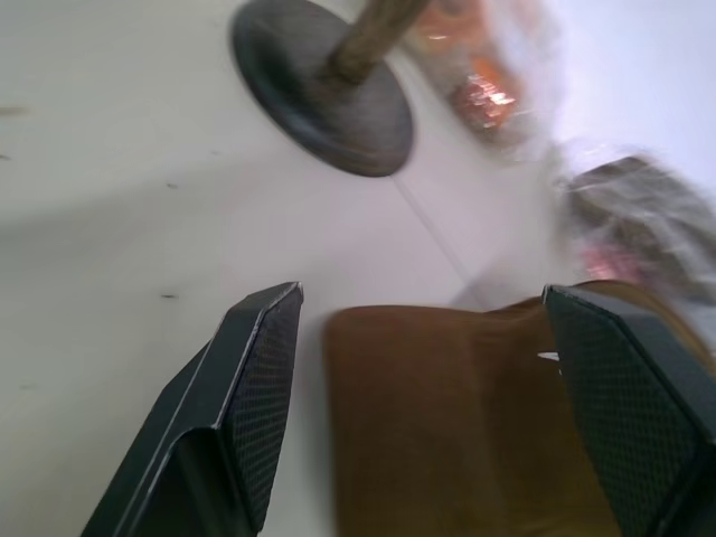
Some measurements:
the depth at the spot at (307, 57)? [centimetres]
26.1 centimetres
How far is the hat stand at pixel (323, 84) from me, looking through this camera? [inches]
10.3 inches
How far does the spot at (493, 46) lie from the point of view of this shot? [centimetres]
37.2 centimetres
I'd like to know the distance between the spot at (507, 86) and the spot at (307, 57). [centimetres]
20.7 centimetres
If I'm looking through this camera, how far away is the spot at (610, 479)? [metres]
0.073 metres
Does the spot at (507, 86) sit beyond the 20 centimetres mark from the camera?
yes
